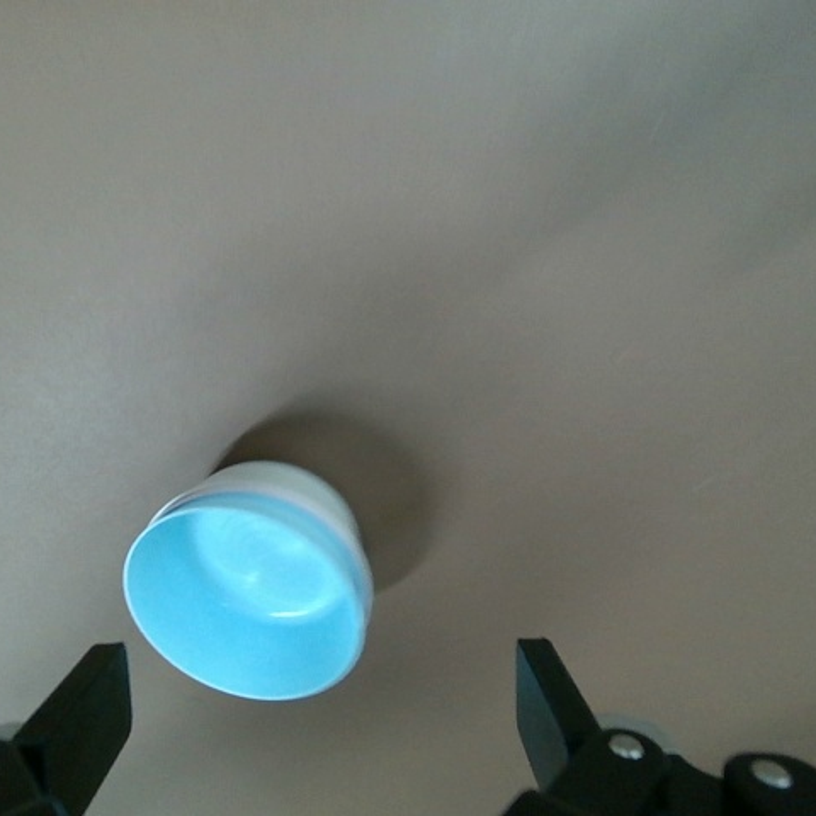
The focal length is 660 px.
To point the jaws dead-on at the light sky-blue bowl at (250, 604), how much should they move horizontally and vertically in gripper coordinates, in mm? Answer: Left by 47 mm and down by 59 mm.
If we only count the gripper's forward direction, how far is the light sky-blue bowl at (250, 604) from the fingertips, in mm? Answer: 167 mm.
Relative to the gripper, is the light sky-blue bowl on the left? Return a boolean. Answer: True
